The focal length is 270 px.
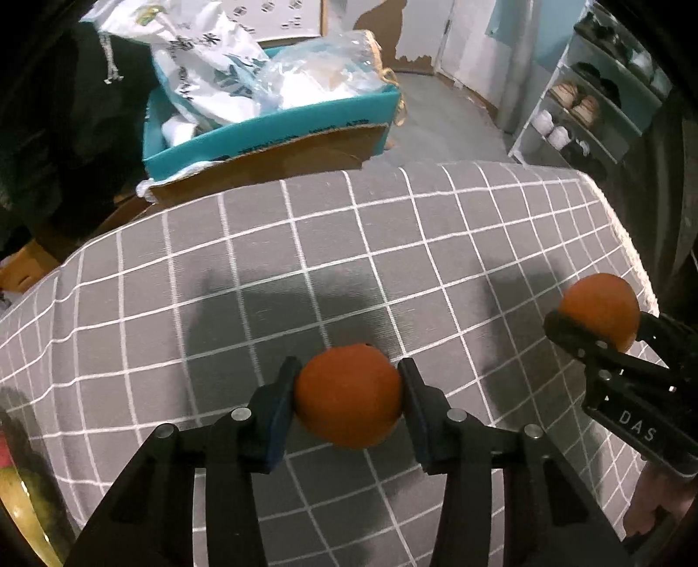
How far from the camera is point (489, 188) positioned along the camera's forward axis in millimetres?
189

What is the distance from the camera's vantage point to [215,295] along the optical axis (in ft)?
0.465

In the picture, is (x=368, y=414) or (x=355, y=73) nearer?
(x=368, y=414)

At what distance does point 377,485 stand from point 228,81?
447 millimetres

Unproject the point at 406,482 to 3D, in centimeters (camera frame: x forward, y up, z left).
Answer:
(12.0, -10.5, -3.3)

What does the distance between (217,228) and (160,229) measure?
0.139 ft

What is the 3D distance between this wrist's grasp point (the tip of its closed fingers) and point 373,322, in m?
0.033

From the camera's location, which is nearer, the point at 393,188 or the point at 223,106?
the point at 393,188

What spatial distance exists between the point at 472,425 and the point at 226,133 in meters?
0.325

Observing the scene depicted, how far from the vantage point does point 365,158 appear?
0.391 m

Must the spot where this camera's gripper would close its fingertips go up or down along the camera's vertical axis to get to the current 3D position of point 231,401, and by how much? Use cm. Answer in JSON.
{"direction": "down", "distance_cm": 2.2}

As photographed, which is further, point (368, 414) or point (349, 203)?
point (349, 203)

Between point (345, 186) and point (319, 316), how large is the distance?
0.275 feet

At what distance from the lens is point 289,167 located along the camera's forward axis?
33.1cm

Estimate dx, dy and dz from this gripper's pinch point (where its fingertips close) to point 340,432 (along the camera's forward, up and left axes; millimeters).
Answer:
(-46, -13, 2)

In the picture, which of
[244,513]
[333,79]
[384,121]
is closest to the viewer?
[244,513]

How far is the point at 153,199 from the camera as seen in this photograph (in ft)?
0.853

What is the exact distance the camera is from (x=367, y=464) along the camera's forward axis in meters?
0.123

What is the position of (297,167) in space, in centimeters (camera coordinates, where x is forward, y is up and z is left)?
(33.7, 17.6, 6.9)

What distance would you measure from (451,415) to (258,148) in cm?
32.8

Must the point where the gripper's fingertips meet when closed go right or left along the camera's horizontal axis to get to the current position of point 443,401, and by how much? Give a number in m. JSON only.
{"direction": "right", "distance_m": 0.032}

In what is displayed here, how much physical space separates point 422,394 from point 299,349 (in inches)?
3.06

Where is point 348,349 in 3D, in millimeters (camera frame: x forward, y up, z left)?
(101, -21, 0)

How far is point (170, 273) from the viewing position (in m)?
0.138

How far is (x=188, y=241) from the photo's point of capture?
0.143m

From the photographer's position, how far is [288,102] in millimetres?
277

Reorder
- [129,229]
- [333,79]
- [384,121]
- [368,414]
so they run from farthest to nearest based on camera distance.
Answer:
[384,121]
[333,79]
[129,229]
[368,414]
